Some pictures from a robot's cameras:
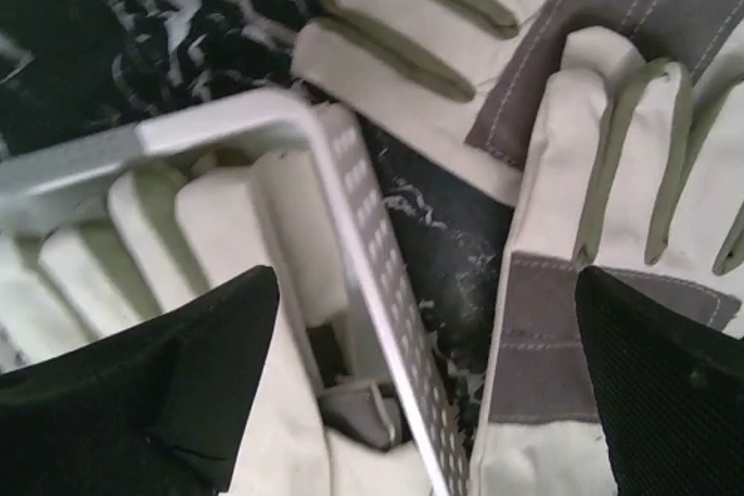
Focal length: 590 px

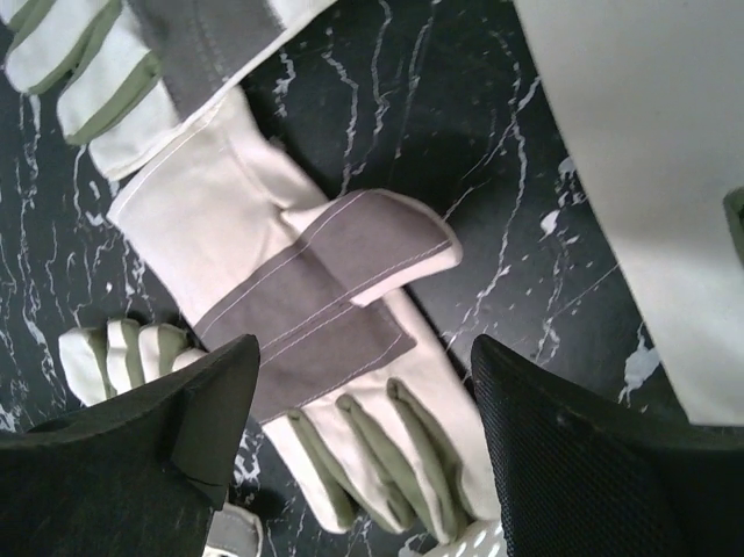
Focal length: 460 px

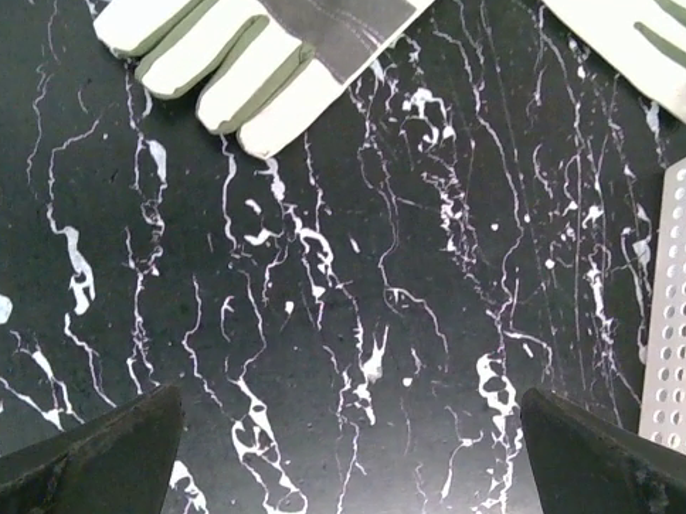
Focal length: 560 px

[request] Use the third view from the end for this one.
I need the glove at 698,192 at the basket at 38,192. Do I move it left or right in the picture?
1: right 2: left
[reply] 2
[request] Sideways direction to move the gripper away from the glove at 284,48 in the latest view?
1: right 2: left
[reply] 1
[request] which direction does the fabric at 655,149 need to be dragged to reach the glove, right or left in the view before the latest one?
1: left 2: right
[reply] 1
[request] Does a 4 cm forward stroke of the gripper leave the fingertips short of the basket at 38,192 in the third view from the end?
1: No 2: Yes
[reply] 2
